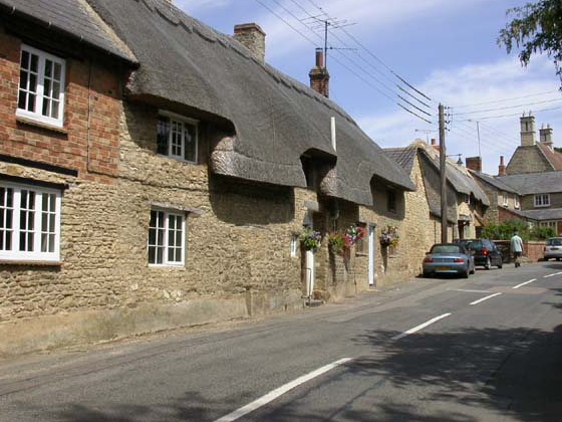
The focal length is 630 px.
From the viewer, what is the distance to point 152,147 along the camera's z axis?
42.6 feet

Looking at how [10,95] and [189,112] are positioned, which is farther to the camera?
[189,112]

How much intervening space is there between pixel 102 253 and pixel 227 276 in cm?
395

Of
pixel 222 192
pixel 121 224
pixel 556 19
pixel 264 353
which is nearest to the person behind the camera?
pixel 556 19

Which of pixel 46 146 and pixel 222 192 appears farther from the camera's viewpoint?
pixel 222 192

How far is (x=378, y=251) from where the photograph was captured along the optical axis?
2471 centimetres

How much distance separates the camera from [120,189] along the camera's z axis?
39.7 ft

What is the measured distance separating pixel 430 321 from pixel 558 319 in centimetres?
298

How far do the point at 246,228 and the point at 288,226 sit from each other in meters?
2.28

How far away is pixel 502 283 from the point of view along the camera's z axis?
23035 mm

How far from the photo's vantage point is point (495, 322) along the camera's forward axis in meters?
13.4

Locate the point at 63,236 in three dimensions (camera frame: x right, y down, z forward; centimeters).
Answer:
(-375, 44, 1091)

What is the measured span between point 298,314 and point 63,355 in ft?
23.5

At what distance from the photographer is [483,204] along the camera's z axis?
48793mm

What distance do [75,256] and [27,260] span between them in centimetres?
103

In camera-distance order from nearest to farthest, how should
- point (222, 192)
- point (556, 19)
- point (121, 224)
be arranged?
point (556, 19), point (121, 224), point (222, 192)

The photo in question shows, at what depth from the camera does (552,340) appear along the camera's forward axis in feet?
36.6

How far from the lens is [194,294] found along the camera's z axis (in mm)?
13862

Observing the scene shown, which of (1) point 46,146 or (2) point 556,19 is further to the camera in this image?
(1) point 46,146

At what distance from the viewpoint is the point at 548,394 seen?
733 centimetres

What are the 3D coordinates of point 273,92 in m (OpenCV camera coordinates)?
(-0.22, -3.41, 18.07)

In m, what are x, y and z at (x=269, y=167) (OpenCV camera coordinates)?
(-0.28, -1.08, 15.51)

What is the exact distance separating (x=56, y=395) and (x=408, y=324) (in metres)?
8.04
